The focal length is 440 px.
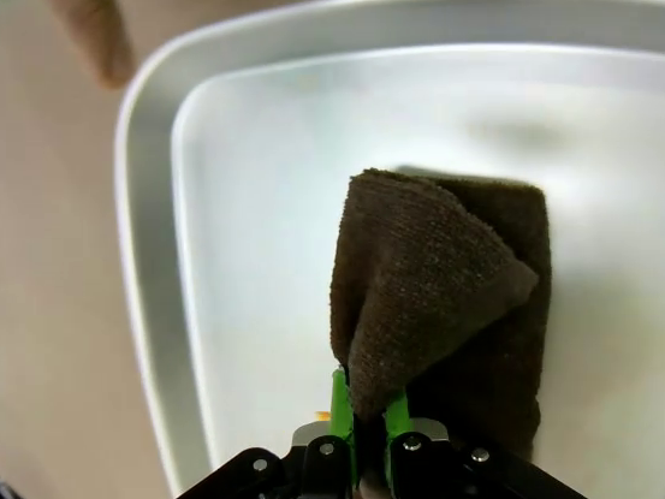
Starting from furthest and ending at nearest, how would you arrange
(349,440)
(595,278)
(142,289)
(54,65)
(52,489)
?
(52,489) → (54,65) → (142,289) → (595,278) → (349,440)

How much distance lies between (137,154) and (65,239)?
12.0 centimetres

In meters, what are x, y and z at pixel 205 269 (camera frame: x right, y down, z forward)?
(-0.063, 0.010, 0.212)

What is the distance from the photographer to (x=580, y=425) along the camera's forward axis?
153 mm

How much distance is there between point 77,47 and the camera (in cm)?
23.5

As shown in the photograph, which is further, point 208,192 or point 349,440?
point 208,192

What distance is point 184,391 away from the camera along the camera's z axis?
0.221 meters

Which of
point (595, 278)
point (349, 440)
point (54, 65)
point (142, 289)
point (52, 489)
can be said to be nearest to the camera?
point (349, 440)

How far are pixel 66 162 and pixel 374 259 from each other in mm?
231

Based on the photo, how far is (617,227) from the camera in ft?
0.456

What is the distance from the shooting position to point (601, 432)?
0.491ft

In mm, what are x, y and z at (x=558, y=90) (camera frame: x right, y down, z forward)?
(82, -59, 140)

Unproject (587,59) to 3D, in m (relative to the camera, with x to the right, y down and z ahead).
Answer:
(0.093, -0.071, 0.132)

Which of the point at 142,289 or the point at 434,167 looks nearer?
the point at 434,167

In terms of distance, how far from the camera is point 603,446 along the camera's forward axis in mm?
150

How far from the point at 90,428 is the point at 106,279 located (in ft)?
0.467

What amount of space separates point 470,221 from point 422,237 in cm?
1.5

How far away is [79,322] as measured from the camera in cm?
27.2

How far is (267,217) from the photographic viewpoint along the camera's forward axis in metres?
0.194

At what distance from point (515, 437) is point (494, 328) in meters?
0.049

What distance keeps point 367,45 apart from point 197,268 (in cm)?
13.2

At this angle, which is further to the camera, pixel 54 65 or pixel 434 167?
pixel 54 65

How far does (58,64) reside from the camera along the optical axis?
0.245 m
